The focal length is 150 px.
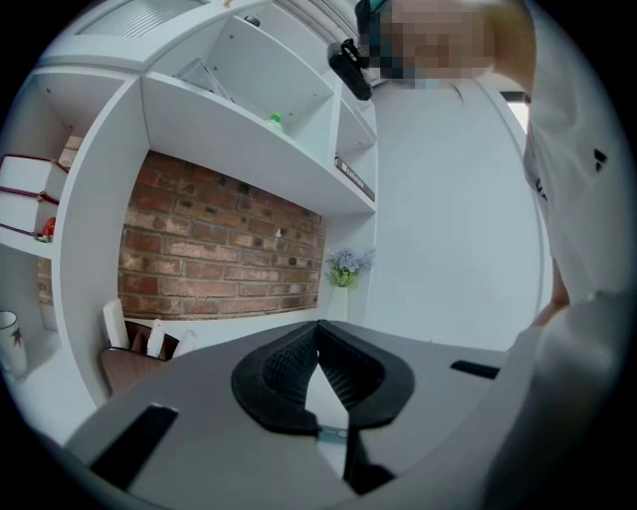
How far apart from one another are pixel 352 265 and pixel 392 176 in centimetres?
48.3

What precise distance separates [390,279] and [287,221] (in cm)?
47.7

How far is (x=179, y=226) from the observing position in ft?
1.131

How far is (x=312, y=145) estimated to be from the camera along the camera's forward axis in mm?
379

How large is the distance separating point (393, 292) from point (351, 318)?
7.24 inches

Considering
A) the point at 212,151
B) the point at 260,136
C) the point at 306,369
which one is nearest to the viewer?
the point at 306,369

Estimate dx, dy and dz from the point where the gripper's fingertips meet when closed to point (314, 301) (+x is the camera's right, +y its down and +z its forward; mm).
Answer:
(-20, 220, 650)

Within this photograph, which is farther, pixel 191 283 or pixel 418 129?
pixel 418 129

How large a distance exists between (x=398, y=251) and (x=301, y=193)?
422 millimetres

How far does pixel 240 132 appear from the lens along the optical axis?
220 mm

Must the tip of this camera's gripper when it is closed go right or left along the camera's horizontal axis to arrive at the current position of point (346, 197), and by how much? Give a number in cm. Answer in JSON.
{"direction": "right", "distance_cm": 9.1}

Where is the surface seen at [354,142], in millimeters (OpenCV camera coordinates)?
(171, -474, 574)

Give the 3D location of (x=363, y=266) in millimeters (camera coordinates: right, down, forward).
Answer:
(175, 63, 537)

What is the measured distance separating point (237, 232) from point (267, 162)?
0.265m

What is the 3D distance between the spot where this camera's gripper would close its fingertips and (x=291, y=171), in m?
0.355

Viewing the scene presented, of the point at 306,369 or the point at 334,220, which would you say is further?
the point at 334,220

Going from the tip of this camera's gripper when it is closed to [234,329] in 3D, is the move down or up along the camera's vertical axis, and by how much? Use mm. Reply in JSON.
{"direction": "down", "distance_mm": 194}

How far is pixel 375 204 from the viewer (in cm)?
53.9

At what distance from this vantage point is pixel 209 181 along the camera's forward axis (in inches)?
15.54

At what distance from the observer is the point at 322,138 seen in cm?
35.3

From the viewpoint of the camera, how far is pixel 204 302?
39.9cm

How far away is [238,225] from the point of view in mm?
478

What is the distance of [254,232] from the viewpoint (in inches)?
20.55

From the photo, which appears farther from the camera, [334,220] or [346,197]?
[334,220]

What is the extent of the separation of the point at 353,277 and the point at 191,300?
54.1cm

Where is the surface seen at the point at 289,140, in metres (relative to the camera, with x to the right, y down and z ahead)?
(-0.052, -0.208, 0.248)

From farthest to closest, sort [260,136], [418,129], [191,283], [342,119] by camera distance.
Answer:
[418,129] > [342,119] > [191,283] > [260,136]
